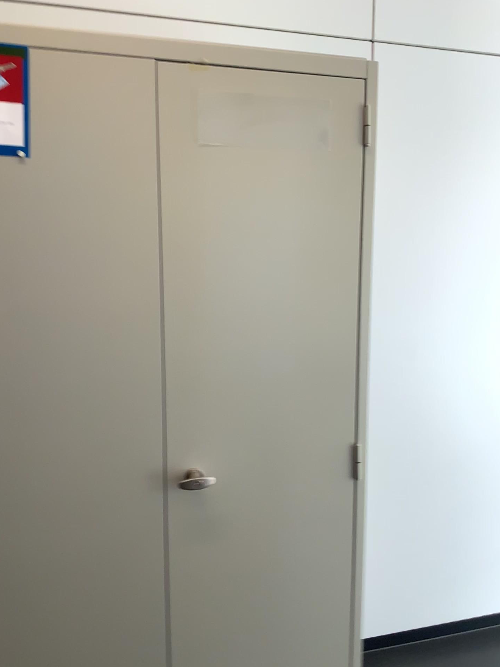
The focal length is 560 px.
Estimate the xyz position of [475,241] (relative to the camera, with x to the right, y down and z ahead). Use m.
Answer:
(0.80, -0.33, 1.98)

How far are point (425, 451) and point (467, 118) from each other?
46.3 inches

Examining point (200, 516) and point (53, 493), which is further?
point (200, 516)

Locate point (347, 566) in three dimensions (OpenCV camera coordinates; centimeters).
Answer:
(25, 59, 142)

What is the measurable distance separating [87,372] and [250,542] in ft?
1.85

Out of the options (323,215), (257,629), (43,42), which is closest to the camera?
(43,42)

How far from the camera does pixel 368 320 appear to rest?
1.39 m

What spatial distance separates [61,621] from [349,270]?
1.03 metres

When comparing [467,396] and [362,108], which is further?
[467,396]

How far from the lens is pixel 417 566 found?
6.88 feet

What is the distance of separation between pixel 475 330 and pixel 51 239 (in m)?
1.52

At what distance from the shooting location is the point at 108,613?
4.17 feet

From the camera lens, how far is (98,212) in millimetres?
1153

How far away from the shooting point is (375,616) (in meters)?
2.08

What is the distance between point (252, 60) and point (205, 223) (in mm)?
360

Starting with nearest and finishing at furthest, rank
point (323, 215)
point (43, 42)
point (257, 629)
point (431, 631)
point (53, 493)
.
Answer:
point (43, 42)
point (53, 493)
point (323, 215)
point (257, 629)
point (431, 631)

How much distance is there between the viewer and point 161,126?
1.16 meters

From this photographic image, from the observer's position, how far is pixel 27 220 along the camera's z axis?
44.0 inches

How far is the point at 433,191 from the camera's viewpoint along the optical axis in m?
1.91

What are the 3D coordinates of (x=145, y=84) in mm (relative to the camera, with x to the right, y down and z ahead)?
(-215, -511, 1145)

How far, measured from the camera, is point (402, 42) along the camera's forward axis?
5.92ft

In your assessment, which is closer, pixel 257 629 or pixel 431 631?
pixel 257 629

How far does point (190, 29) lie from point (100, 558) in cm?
145
